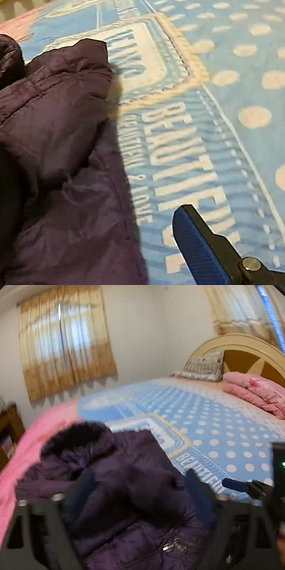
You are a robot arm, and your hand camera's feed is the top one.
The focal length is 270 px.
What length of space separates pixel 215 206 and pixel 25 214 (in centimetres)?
12.6

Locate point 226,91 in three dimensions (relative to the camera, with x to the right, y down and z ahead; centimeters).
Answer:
(8.4, -4.8, 25.2)

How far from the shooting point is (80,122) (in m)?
0.216

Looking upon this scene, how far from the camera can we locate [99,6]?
0.693 metres

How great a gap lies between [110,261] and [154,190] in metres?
0.067

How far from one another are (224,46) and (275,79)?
9.7cm

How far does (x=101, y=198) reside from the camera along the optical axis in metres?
0.167

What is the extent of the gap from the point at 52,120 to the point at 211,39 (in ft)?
0.801

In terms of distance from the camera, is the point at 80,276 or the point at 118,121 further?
the point at 118,121

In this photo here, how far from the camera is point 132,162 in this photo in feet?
0.701

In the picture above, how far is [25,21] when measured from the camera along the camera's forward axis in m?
0.911

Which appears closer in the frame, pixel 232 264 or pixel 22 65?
pixel 232 264

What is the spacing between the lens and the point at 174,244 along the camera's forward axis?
6.03 inches

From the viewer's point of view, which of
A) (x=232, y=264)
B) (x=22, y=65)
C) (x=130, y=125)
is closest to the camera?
(x=232, y=264)

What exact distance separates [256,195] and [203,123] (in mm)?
84

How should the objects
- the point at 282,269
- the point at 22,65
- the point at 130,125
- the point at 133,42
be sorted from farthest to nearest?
the point at 133,42 → the point at 22,65 → the point at 130,125 → the point at 282,269

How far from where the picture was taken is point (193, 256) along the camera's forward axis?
0.093m

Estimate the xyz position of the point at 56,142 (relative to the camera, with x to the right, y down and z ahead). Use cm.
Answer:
(-6.6, 0.0, 20.1)

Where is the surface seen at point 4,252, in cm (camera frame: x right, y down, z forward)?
(-8.4, 7.2, 14.4)

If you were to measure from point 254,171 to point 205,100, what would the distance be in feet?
0.313

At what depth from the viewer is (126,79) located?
1.048ft

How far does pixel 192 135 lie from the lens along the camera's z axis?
0.724ft
